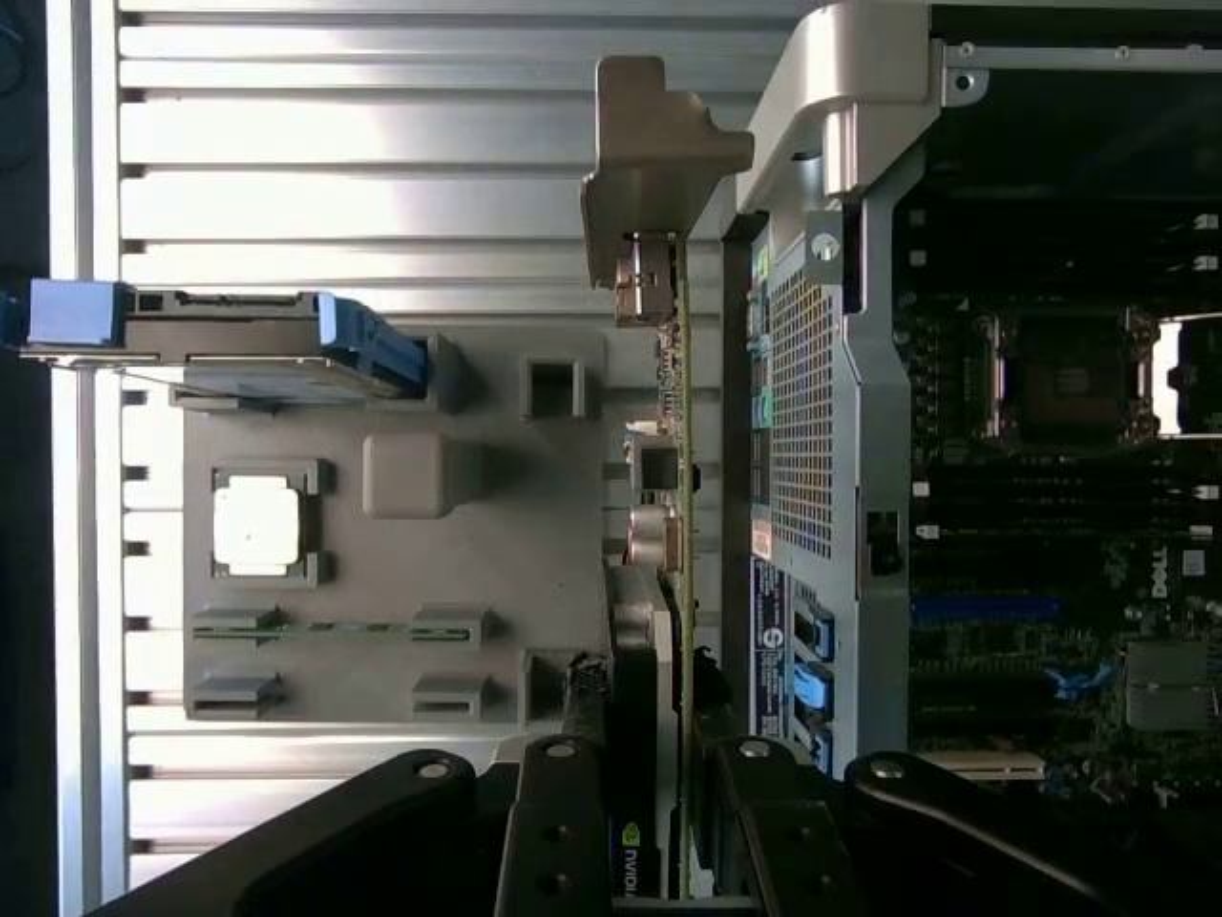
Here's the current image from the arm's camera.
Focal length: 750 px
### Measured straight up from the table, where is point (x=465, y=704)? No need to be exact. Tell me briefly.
Its height is 0.02 meters.

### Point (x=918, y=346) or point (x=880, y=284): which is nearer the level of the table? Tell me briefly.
It's point (x=918, y=346).

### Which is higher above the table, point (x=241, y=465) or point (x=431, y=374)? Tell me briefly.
Point (x=431, y=374) is higher.

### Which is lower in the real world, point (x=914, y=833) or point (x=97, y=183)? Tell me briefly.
It's point (x=97, y=183).

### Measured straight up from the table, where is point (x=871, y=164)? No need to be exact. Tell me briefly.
Its height is 0.16 meters.

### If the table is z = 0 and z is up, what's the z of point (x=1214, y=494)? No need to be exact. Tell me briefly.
Its height is 0.03 meters.

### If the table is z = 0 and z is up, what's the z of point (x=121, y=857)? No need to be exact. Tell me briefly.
It's 0.00 meters up.

